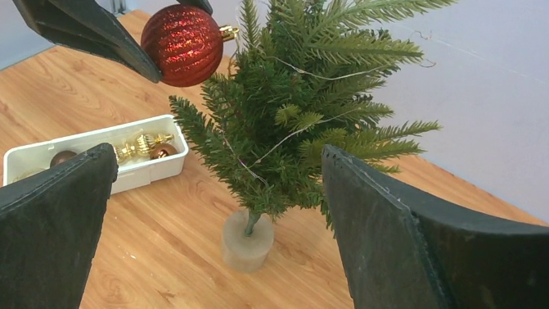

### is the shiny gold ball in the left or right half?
left

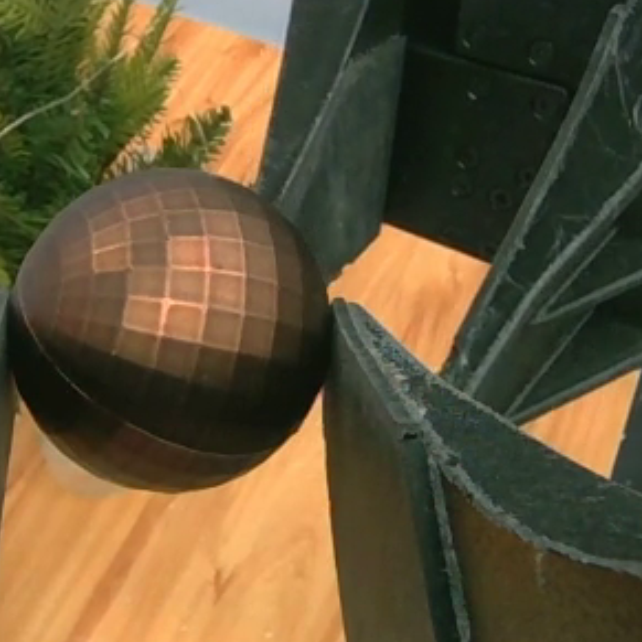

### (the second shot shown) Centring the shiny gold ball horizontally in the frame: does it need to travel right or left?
right

